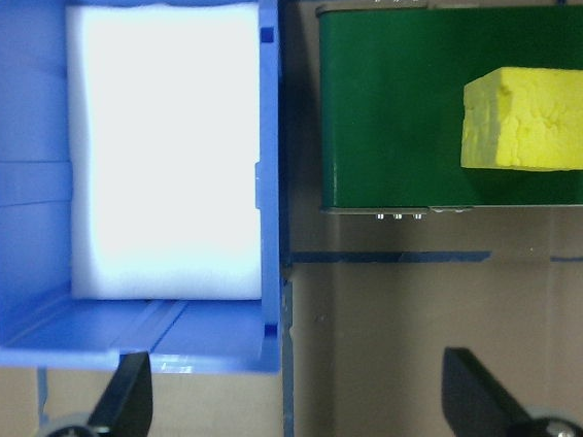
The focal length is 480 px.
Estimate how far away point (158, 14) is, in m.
0.41
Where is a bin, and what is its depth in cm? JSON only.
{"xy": [16, 191], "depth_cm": 34.1}
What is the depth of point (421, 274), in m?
0.43
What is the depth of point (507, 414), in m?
0.11
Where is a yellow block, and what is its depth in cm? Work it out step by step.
Location: (525, 118)
Edges: (522, 67), (522, 170)
Span in the image = 170 - 67 = 103 px
Real span ~ 6.4 cm
Distance = focal length * real span / span in the image = 480 * 6.4 / 103 = 29.8 cm
